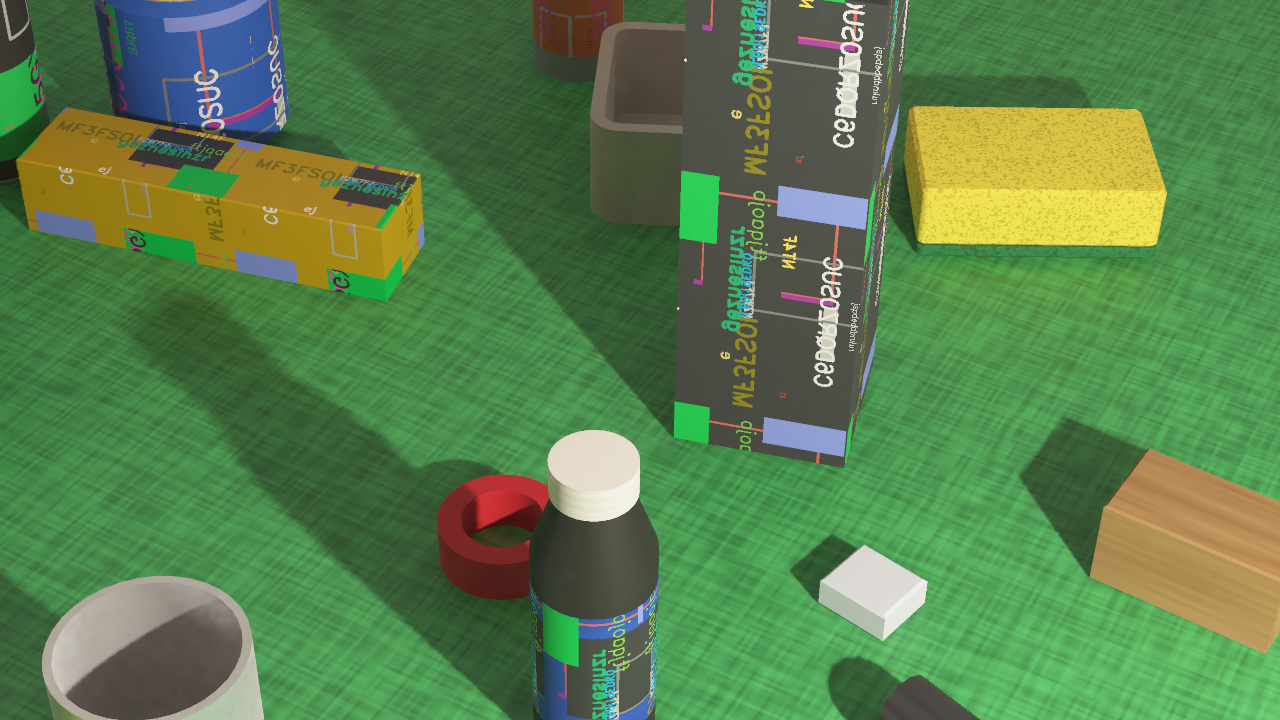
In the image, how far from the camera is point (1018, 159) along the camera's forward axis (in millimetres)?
1006

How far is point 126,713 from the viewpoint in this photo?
75.1 cm

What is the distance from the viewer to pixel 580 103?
1.107 m

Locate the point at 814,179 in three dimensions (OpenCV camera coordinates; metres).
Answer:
(0.065, -0.067, 0.810)

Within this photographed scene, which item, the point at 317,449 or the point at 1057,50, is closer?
the point at 317,449

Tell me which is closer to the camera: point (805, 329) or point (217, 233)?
point (805, 329)

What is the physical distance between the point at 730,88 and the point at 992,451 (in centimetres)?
20.8

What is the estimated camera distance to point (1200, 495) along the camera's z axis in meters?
0.828

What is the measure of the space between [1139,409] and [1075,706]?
0.175 metres

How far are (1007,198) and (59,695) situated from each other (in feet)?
1.627

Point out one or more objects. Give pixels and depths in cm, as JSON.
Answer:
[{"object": "box", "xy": [224, 202], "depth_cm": 96.9}]

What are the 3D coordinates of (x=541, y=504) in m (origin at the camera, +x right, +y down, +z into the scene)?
(-0.038, 0.056, 0.849)

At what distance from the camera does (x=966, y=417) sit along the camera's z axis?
92.1 cm

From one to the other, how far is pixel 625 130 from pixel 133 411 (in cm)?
25.3

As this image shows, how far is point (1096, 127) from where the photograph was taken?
3.370ft

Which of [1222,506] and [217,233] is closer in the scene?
[1222,506]

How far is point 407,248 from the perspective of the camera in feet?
3.248

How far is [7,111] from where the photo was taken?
1019 millimetres
